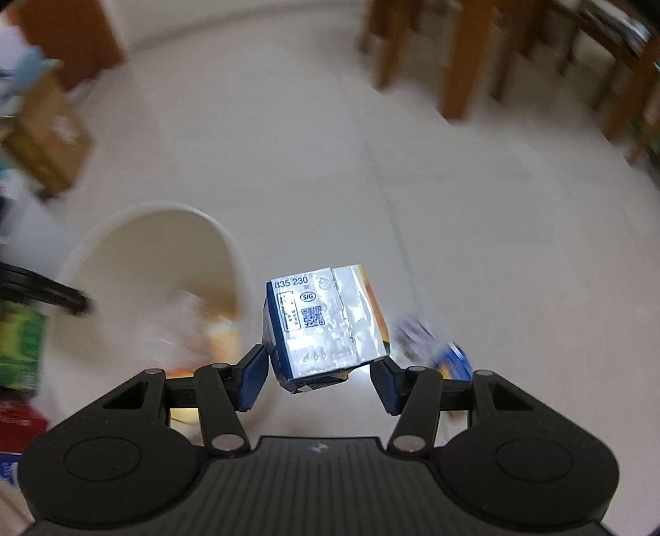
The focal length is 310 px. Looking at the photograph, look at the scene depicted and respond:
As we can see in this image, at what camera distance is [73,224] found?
0.634 m

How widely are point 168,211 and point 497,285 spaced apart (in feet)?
1.821

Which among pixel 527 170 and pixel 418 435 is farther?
pixel 527 170

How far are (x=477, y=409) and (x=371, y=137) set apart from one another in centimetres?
73.9

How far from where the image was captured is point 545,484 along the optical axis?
3.4 cm

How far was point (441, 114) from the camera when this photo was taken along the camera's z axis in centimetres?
73.7

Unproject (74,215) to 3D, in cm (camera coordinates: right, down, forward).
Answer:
(-76.2, -18.7, 64.7)

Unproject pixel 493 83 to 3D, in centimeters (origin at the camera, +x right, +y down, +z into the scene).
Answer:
(57.2, -67.1, 76.1)

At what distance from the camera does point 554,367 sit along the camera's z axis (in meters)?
0.438

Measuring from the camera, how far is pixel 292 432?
42.5cm

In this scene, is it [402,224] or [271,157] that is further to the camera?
[271,157]

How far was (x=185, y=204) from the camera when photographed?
625mm

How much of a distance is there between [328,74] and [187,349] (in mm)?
930

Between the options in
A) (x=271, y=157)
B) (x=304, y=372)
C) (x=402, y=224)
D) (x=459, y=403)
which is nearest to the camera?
(x=459, y=403)

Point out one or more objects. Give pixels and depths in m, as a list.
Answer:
- drink carton (326, 326): 0.117 m
- small blue scrap (450, 359): 0.438 m

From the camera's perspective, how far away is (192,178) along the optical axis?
0.659 metres

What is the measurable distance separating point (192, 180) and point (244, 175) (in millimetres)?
138

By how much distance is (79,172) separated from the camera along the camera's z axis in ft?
2.315
